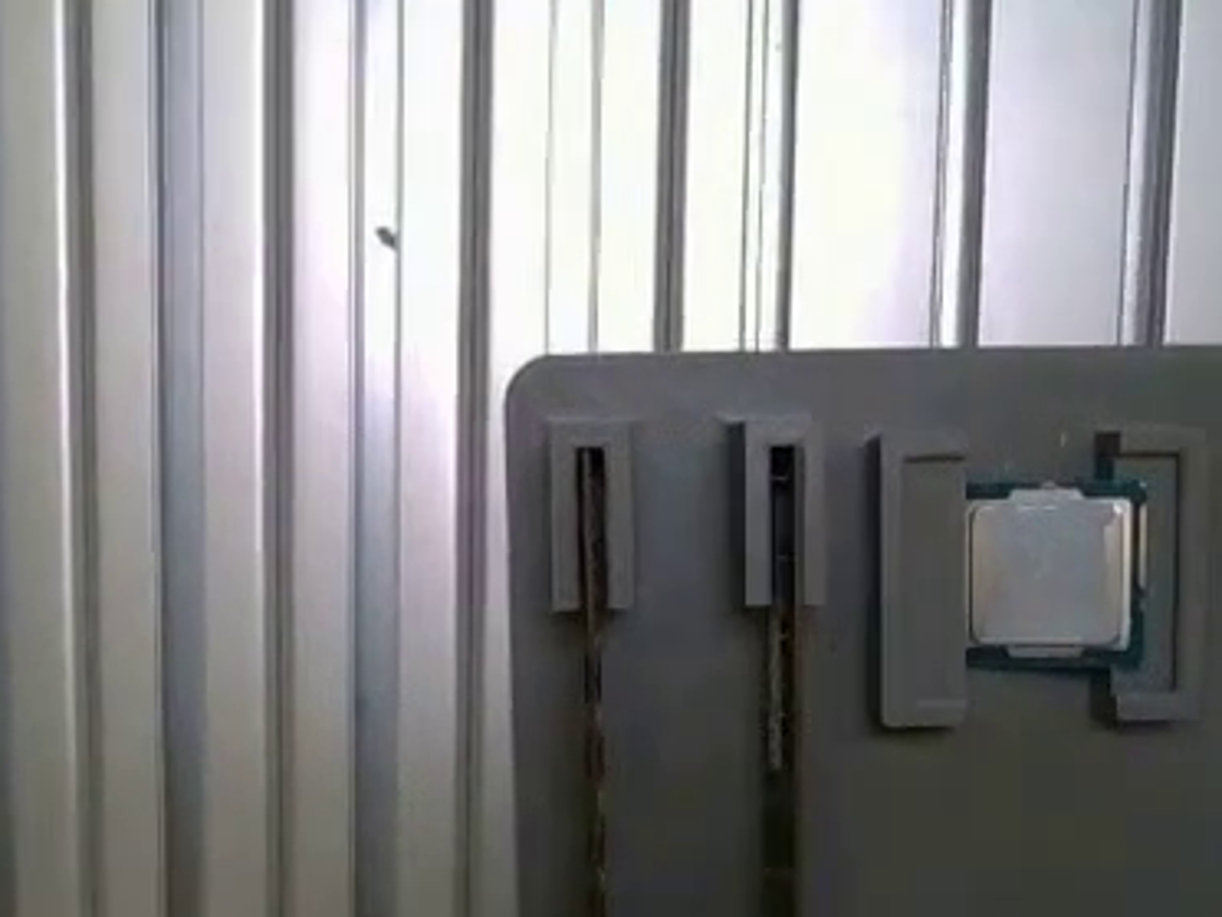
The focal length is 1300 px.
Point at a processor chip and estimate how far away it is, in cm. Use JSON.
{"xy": [1049, 547], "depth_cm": 25.5}
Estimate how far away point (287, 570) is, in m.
0.27
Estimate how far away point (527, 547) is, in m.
0.26
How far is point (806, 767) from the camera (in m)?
0.27
